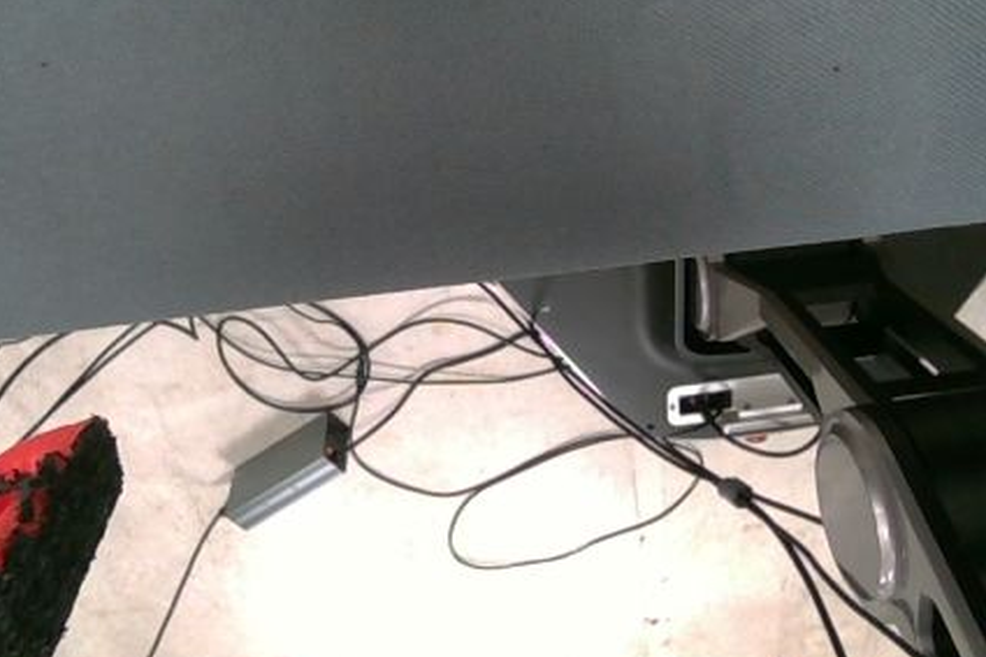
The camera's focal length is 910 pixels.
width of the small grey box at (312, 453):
9.7 centimetres
